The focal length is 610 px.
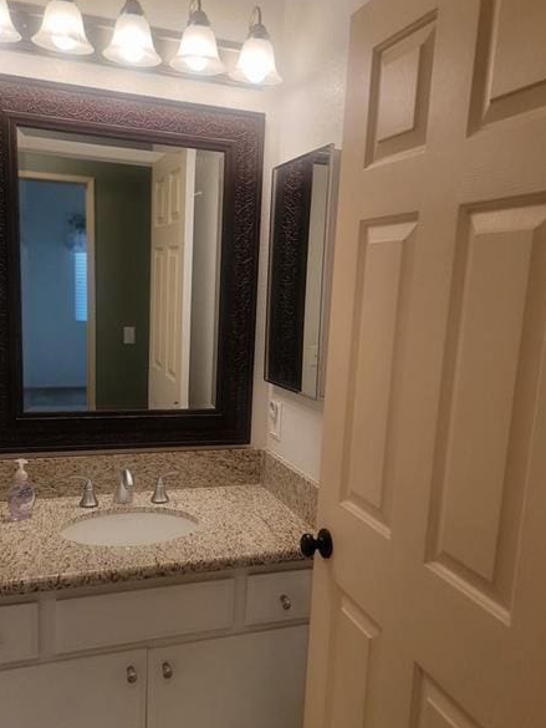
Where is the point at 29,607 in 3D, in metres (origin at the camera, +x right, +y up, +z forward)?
(-0.58, -0.58, 1.44)

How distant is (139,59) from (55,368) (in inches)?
35.5

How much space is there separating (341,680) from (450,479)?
1.99ft

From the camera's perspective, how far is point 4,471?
1.80 meters

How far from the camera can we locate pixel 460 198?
0.95m

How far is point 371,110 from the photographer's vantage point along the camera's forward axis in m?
1.21

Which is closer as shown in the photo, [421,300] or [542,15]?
[542,15]

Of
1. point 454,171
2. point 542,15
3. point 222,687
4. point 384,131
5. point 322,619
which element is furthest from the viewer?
point 222,687

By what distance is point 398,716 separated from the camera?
1.07 metres

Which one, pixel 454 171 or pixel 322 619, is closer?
pixel 454 171

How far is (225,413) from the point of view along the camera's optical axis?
2.03 m

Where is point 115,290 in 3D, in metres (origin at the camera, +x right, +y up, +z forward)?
(-0.48, 0.22, 1.87)

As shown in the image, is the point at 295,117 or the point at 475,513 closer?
the point at 475,513

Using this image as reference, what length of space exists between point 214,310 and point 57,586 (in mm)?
958

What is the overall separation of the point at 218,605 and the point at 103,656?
312 millimetres

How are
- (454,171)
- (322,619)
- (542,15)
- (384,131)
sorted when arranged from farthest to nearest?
(322,619)
(384,131)
(454,171)
(542,15)

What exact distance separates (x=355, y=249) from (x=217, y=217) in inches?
32.6

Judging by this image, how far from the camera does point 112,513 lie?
1821 mm

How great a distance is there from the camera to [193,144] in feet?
6.24

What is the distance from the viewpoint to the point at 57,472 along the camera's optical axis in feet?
6.09

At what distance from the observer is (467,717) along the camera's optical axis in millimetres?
917

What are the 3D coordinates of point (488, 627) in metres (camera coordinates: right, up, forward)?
(0.31, -0.38, 0.87)

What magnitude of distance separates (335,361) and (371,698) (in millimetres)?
679
